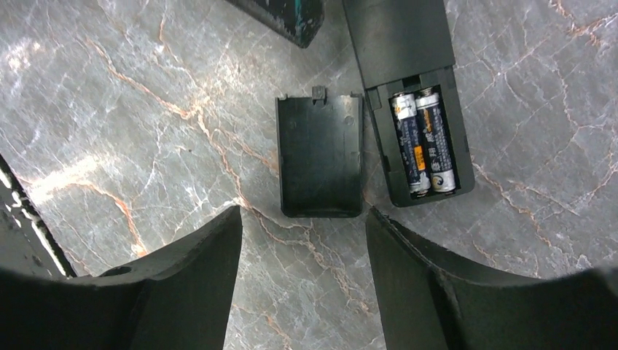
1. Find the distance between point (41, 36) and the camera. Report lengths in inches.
It's 6 in away.
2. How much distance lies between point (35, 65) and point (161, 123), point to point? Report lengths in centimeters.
roughly 7 cm
